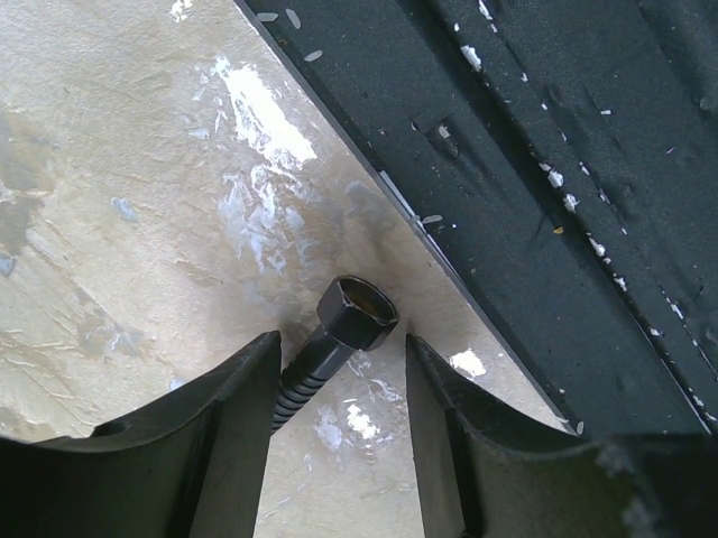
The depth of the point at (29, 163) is 141mm.
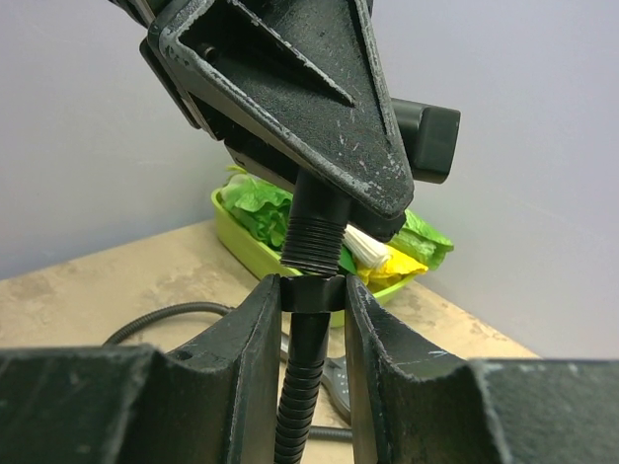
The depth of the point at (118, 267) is 573mm.
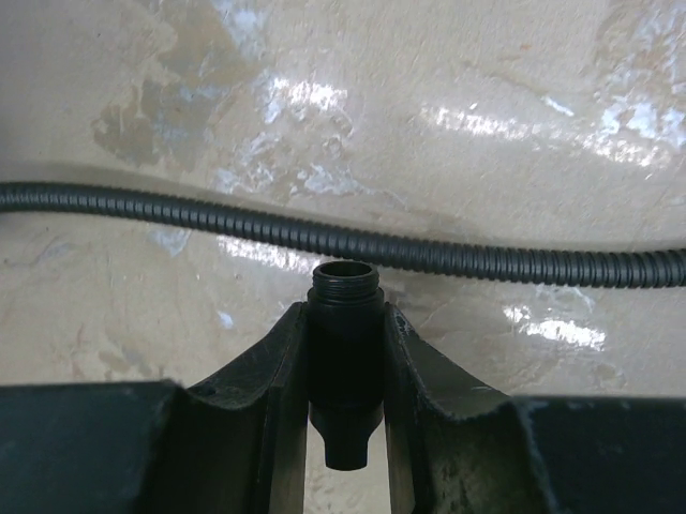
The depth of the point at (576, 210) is 158mm.
